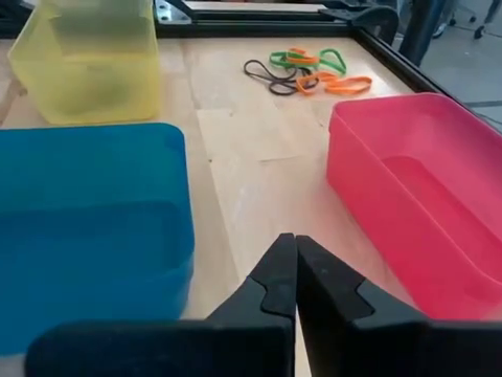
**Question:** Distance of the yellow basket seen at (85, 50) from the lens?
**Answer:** 43.0 cm.

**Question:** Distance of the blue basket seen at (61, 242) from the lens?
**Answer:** 23.9 cm.

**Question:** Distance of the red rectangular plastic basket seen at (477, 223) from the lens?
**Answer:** 29.6 cm.

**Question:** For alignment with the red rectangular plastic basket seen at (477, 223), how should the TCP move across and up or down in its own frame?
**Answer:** Right: 17.6 cm / down: 7.6 cm.

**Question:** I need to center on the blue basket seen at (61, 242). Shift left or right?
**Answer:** Left.

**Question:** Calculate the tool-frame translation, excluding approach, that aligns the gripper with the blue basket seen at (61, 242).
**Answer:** Left: 15.4 cm / down: 6.3 cm.

